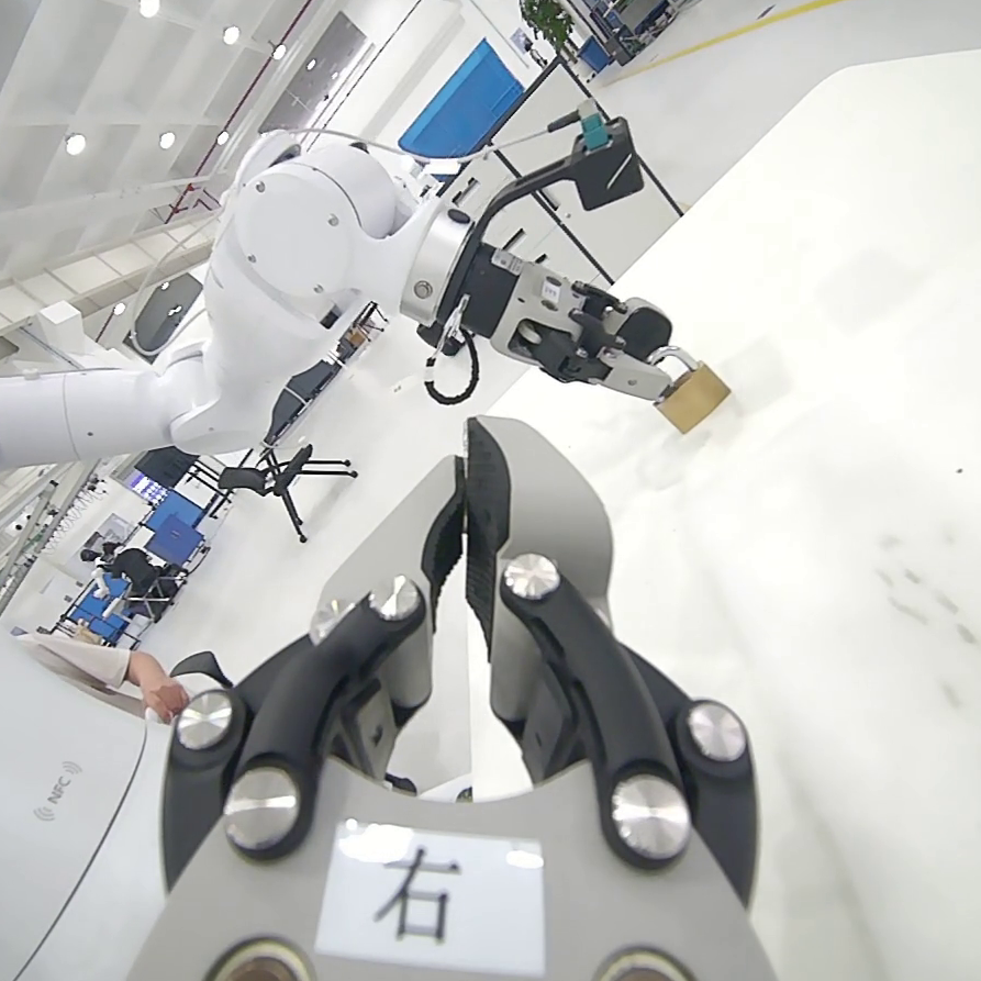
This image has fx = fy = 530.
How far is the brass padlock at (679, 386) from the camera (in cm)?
34.0
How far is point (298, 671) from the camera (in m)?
0.07
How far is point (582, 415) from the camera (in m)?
0.51
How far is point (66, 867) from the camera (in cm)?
30.6
